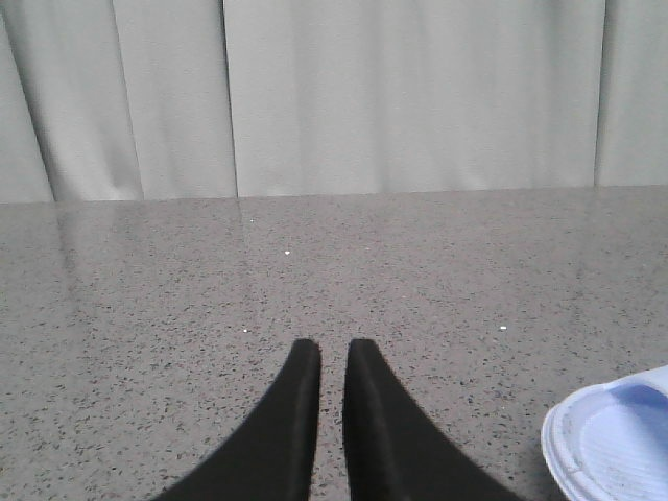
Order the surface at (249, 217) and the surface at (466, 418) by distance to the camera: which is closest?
the surface at (466, 418)
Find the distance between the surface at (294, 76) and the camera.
0.582 m
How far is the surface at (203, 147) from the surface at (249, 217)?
0.117 m
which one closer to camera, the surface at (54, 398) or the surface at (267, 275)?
the surface at (54, 398)
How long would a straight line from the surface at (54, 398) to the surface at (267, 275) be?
0.177 m
